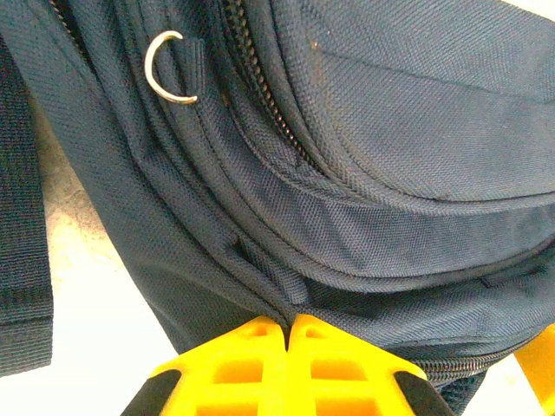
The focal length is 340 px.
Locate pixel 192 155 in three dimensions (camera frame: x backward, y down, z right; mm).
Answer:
(-90, -14, -22)

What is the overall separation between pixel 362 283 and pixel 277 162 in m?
0.047

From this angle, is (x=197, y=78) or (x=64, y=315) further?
(x=64, y=315)

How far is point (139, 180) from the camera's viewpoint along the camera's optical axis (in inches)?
3.65

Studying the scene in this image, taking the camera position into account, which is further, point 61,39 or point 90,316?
point 90,316

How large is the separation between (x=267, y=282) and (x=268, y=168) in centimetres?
3.2

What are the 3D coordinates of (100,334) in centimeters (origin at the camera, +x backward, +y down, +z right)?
(-14.2, 5.3, -7.4)

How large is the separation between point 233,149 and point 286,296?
0.143ft

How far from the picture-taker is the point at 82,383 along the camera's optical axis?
13.9cm

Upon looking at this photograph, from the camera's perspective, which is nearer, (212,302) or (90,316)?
(212,302)

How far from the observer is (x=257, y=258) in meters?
0.096

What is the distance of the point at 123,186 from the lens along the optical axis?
93mm

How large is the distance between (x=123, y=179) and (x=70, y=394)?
103mm

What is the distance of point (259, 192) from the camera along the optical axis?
0.299ft

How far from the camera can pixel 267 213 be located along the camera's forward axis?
9.2 centimetres

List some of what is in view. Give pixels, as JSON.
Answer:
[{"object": "metal D-ring", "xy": [166, 70]}, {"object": "backpack", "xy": [347, 173]}, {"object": "strap", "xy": [22, 217]}]

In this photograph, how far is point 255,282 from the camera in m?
0.094

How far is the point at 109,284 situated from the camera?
14.3 cm
